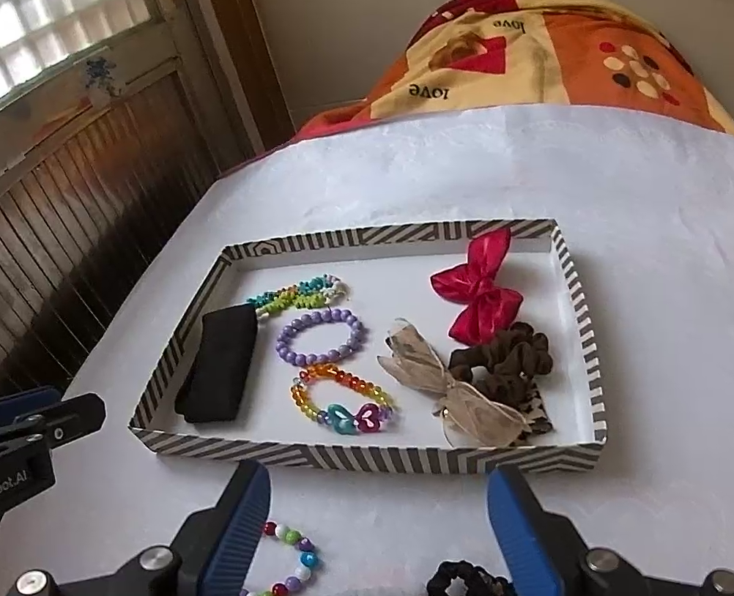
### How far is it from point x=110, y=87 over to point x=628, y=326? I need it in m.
~0.705 m

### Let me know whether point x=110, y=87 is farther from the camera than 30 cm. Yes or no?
Yes.

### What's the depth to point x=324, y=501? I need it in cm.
Around 26.3 cm.

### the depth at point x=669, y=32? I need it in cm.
About 56.9 cm.

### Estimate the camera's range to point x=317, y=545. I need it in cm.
Estimated at 24.1 cm.

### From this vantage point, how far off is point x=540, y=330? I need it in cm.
33.0 cm.

